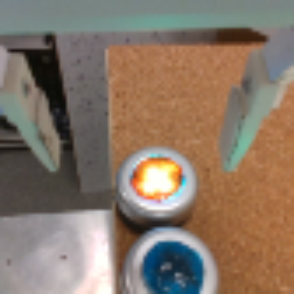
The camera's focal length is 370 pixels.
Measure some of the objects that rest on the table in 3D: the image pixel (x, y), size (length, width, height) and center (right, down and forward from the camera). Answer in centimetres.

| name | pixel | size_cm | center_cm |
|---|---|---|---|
| silver metal can | [148, 215] | [6.6, 6.5, 3.8] | [0.7, 3.9, 30.9] |

